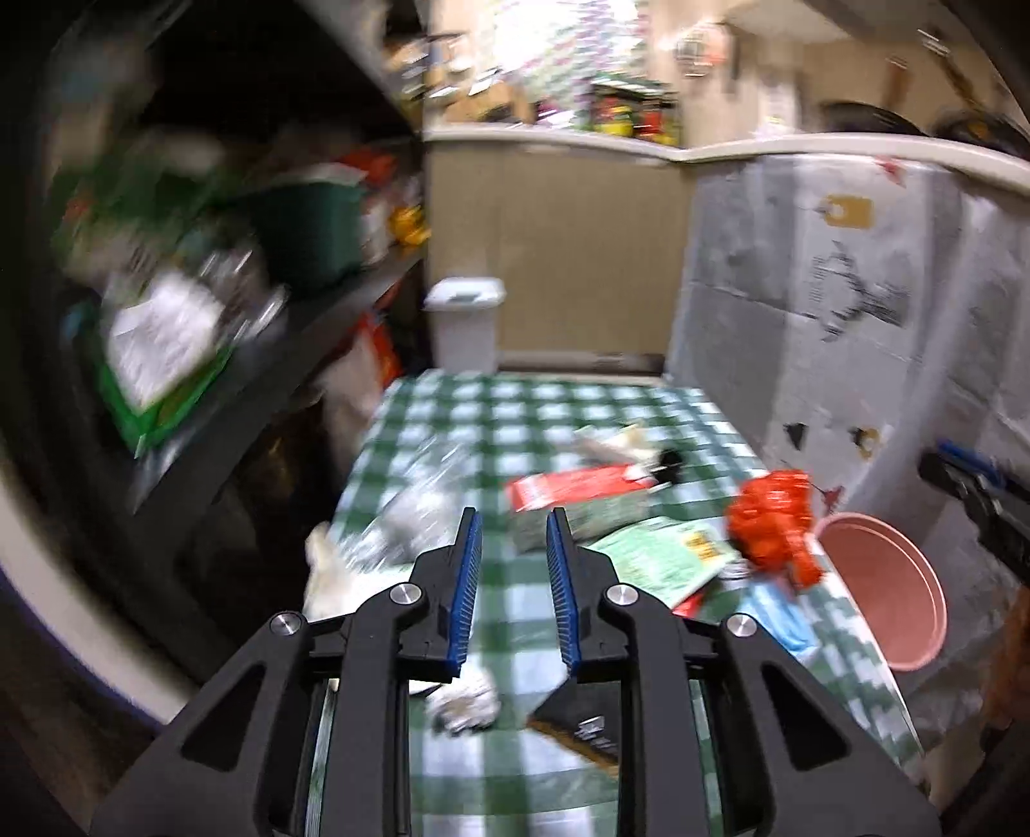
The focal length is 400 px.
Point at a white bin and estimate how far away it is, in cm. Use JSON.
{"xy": [463, 306], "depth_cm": 94.5}
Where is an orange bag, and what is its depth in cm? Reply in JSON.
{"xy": [770, 516], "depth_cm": 26.7}
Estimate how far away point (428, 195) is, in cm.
101.9
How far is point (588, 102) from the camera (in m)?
1.30
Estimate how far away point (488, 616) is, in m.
0.26
